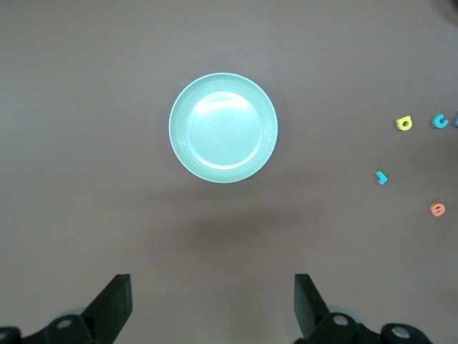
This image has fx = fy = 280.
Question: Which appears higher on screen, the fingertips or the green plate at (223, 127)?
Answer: The green plate at (223, 127).

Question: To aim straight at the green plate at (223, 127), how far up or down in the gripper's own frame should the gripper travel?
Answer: 12.0 centimetres up.

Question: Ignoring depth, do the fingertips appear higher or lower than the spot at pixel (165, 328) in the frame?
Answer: Higher.

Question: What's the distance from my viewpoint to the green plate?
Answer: 52.0 centimetres.

